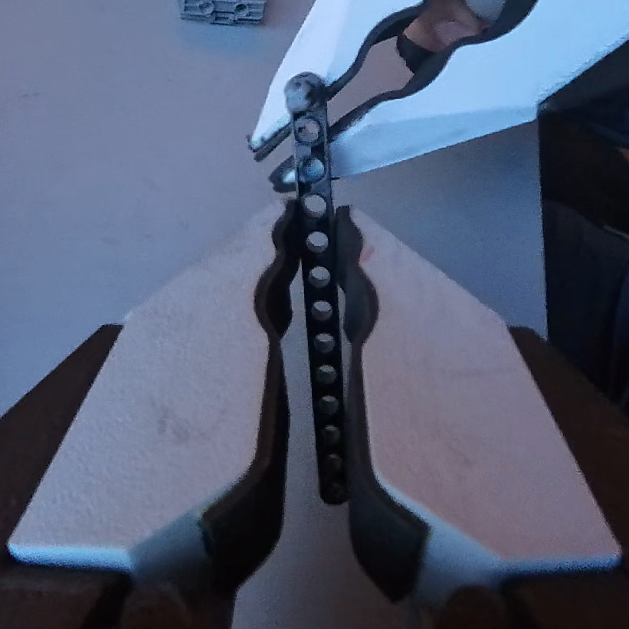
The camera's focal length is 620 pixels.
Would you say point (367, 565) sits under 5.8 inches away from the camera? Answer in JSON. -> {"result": true}
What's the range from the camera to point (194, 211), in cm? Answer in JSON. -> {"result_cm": 22.7}
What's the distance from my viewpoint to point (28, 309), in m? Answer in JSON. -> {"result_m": 0.195}
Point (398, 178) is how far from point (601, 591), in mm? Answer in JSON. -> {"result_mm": 213}
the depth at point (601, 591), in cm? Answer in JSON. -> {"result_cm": 6.4}
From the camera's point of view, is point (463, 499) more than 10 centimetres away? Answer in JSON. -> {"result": false}
